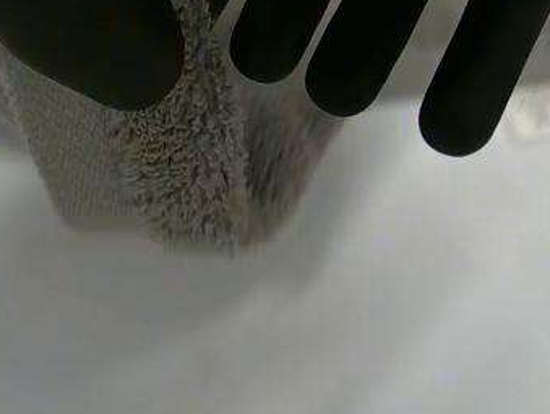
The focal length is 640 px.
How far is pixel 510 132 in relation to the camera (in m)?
0.28

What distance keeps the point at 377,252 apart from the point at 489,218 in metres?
0.06

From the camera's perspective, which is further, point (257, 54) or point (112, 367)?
point (112, 367)

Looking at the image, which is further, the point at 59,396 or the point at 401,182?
the point at 401,182

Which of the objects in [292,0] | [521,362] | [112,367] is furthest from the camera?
[521,362]

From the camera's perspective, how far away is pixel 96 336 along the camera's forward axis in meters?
0.18

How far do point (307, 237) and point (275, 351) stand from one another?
38 mm

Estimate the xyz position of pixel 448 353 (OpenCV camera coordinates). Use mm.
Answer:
(60, 50, 229)

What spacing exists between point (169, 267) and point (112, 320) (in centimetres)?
2.3

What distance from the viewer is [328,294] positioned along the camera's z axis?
215mm

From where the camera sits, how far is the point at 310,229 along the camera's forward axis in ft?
0.72

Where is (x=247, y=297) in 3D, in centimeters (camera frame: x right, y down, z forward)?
(-0.9, 2.8, 20.3)

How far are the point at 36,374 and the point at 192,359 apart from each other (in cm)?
4.3

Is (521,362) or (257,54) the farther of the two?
(521,362)

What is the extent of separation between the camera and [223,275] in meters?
0.20

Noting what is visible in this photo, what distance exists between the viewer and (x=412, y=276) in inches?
9.10

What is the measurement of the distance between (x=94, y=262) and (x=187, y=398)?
0.154 ft

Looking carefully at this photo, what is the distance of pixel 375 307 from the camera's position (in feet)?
0.73

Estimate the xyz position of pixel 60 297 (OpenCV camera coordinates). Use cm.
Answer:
(-6.0, 2.5, 18.0)

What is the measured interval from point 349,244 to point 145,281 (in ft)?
0.24

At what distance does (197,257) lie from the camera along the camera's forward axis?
200 millimetres

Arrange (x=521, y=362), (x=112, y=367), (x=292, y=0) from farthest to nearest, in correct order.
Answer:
(x=521, y=362) → (x=112, y=367) → (x=292, y=0)

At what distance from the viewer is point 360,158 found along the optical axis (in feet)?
0.77
